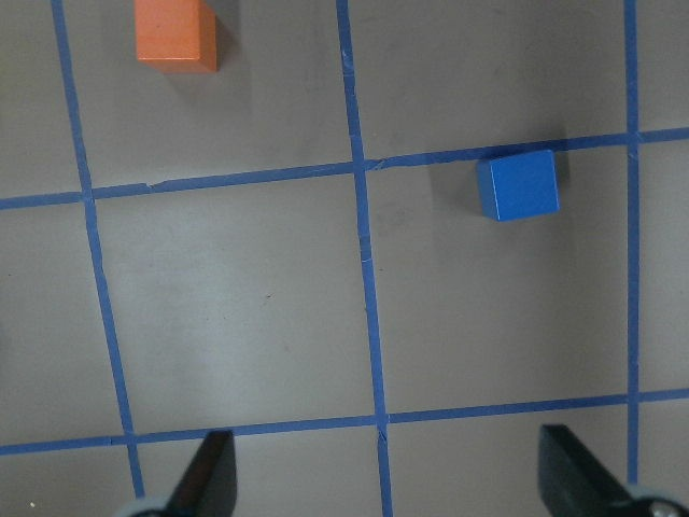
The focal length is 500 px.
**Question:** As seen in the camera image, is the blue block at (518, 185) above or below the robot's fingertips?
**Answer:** above

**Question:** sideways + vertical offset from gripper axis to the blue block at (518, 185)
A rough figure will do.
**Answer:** 0.12 m right and 0.09 m up

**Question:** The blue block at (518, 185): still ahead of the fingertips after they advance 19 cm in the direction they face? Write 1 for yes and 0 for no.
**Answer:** 1

